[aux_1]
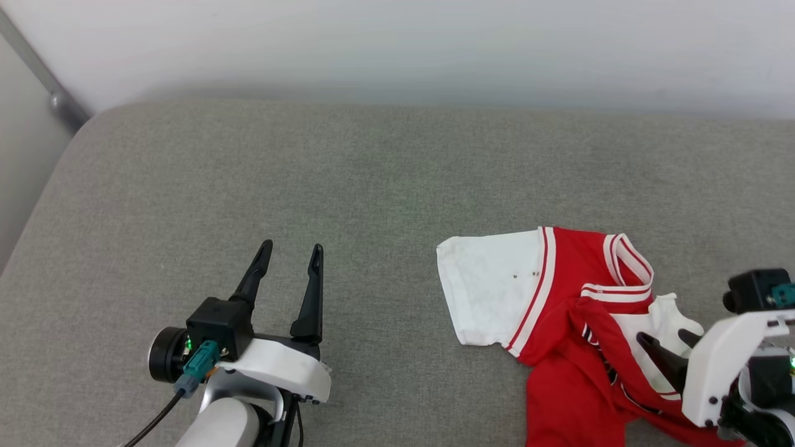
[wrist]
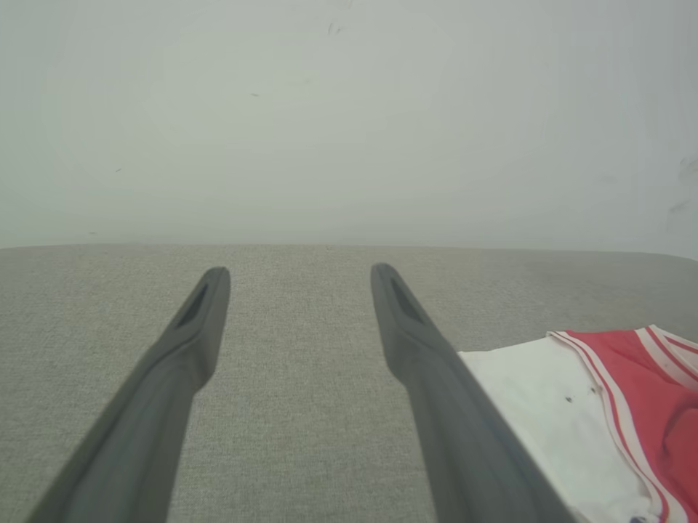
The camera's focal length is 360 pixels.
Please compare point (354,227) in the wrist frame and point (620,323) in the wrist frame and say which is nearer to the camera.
Point (620,323) in the wrist frame.
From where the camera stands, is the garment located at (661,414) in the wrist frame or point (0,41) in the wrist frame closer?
The garment located at (661,414) in the wrist frame.
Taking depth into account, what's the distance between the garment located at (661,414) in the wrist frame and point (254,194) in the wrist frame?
52.6 cm.
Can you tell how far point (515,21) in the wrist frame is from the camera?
50.7 cm.
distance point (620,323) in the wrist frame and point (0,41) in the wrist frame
79.7 cm.
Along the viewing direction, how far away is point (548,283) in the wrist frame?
43.1 cm.
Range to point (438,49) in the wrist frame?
50.7 cm.
